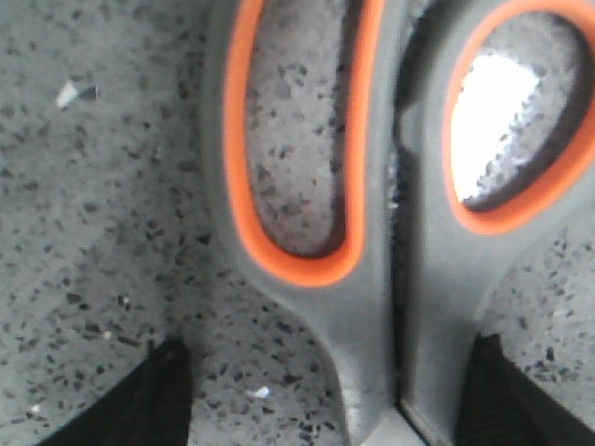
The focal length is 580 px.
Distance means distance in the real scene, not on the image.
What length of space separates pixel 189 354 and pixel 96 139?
4.6cm

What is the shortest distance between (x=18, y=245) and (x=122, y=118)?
0.033 metres

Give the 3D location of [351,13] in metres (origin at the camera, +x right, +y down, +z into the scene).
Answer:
(0.010, -0.038, 0.104)

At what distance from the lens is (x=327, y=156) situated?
4.35 inches

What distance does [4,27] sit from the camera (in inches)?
4.22

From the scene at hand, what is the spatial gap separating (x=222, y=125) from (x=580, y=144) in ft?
0.216

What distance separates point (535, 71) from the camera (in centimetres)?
10.5

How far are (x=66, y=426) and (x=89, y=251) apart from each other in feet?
0.136

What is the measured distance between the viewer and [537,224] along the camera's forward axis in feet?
0.349

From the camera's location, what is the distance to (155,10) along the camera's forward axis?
10.5 centimetres

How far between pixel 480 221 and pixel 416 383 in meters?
0.034

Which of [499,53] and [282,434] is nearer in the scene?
[499,53]

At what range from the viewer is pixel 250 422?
0.408 feet

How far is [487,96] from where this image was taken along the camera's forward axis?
4.19 inches

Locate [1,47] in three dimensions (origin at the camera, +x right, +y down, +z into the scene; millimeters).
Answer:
(-53, -31, 108)

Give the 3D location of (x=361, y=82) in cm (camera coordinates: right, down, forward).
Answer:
(1.1, -2.5, 10.1)

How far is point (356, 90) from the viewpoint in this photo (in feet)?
0.334

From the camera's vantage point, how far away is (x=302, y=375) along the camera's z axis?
0.122 metres
